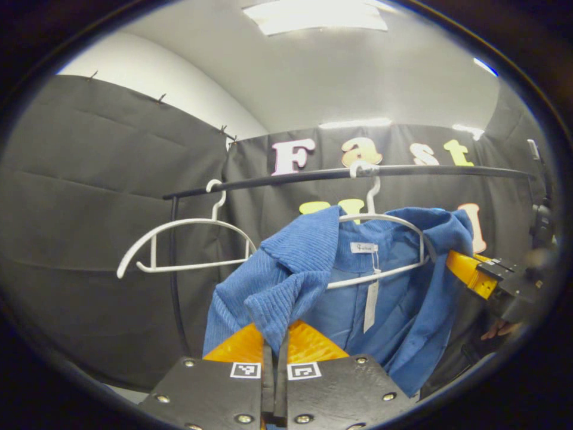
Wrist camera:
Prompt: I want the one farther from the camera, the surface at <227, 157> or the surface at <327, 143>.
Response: the surface at <227, 157>

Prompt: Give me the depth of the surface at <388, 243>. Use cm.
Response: 28.3 centimetres

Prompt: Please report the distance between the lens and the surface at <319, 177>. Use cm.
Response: 30.6 centimetres

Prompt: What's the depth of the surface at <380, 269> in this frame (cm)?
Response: 26.0 centimetres

